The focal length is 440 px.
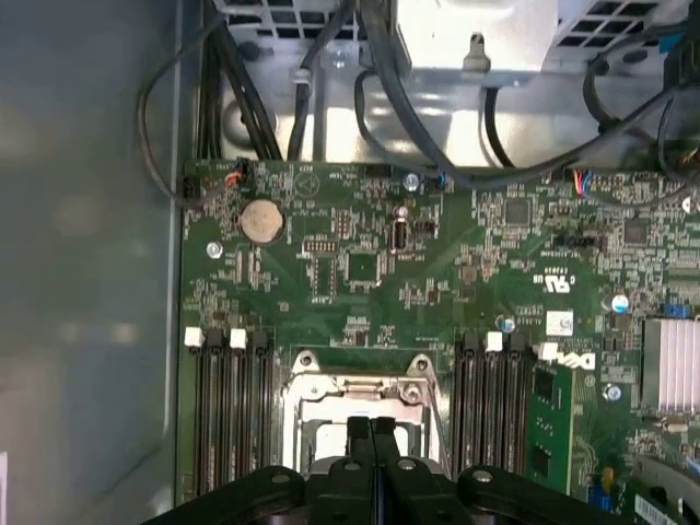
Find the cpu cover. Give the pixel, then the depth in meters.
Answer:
(360,386), 0.204 meters

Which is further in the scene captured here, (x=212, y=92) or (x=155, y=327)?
(x=212, y=92)

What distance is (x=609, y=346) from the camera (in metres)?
0.21

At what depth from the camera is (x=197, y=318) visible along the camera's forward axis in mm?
211

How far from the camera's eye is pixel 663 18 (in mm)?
187

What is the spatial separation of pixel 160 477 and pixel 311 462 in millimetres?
70

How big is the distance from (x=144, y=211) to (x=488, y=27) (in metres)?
0.14

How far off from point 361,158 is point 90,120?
0.407 feet

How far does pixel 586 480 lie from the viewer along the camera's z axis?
209 millimetres

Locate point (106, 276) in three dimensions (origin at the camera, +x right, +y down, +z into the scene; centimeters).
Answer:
(-8.5, 0.3, 15.2)

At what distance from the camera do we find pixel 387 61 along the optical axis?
140 mm

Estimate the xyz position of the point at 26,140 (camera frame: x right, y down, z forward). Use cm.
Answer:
(-8.3, -3.3, 11.1)

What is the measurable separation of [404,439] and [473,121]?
0.16m

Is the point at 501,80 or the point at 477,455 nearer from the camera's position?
the point at 501,80

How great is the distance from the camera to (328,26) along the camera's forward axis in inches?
7.81

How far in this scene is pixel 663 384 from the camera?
0.20 metres

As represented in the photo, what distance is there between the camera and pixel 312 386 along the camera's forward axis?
8.07 inches
